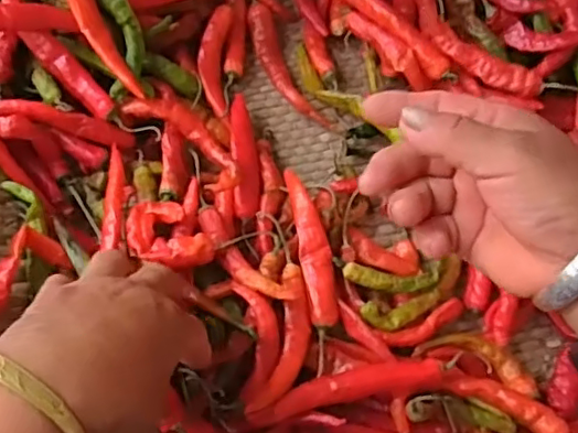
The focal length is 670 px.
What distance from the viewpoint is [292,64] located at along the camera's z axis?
0.498m

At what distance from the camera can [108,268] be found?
32.1 cm

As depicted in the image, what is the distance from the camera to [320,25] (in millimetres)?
499

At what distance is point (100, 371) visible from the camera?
0.241 metres

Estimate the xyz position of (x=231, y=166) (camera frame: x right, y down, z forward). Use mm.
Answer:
(-37, -31, 418)

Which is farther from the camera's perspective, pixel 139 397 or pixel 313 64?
pixel 313 64

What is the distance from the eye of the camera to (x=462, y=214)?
0.321m

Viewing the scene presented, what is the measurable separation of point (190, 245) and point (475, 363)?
0.181m

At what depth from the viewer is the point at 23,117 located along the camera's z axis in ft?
1.341

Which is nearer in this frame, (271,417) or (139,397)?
(139,397)

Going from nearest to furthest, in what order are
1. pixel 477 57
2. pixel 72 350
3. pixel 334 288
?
1. pixel 72 350
2. pixel 334 288
3. pixel 477 57

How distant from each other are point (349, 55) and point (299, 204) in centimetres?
14.7

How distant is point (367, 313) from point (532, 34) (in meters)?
0.222

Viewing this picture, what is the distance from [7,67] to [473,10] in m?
0.314

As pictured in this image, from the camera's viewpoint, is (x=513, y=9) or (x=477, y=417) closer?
(x=477, y=417)

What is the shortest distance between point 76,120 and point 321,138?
0.547ft

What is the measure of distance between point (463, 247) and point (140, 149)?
22.8cm

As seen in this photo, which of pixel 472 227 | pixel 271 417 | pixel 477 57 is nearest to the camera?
pixel 472 227

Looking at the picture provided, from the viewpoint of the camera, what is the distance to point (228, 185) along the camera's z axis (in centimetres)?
41.5

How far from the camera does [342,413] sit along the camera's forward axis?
0.392 meters

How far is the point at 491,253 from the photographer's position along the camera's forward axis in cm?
30.3

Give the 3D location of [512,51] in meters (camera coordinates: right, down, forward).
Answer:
(0.153, -0.113, 0.463)

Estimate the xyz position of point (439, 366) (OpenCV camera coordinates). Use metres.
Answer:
(0.084, 0.084, 0.377)
